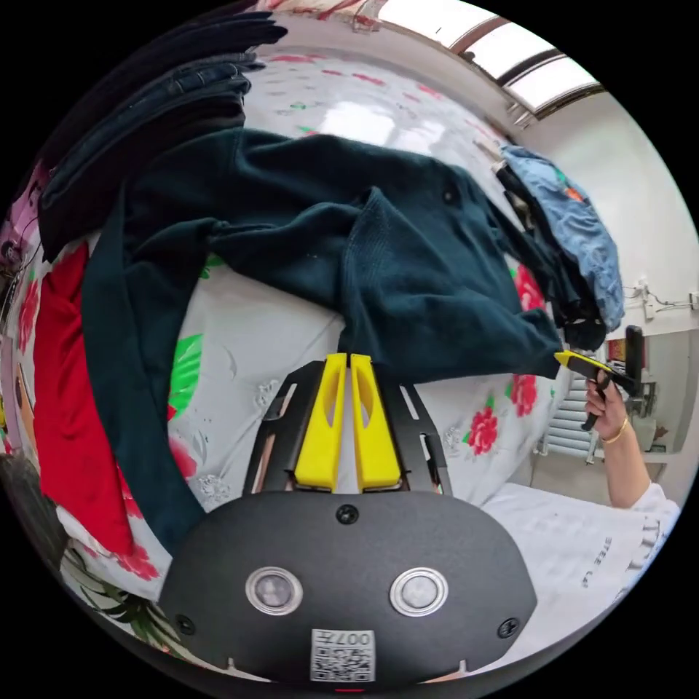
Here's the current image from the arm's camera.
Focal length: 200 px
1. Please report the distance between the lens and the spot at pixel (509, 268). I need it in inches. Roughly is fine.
14 inches
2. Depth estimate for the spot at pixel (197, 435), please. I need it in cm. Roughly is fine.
16 centimetres
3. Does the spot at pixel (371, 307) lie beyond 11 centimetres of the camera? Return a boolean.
True
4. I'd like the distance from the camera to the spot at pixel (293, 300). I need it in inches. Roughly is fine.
8 inches
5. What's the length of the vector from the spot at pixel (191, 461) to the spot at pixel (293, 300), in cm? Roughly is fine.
20 centimetres
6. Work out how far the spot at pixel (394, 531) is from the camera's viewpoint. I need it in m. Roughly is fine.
0.04 metres
